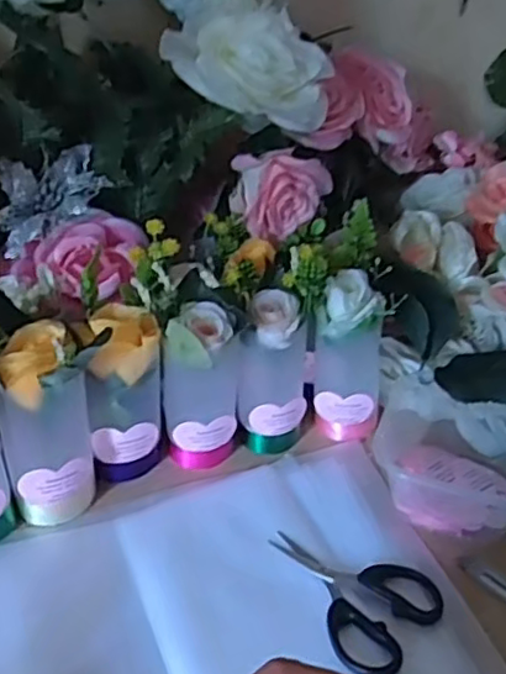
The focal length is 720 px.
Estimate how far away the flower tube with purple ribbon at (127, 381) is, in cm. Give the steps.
Edges: (118, 302), (122, 482)
True size ~ 12.4 cm
Size in pixels = sqrt((122 - 118)**2 + (482 - 302)**2) = 180 px
Distance = focal length * true size / size in pixels = 720 * 12.4 / 180 = 49.6 cm
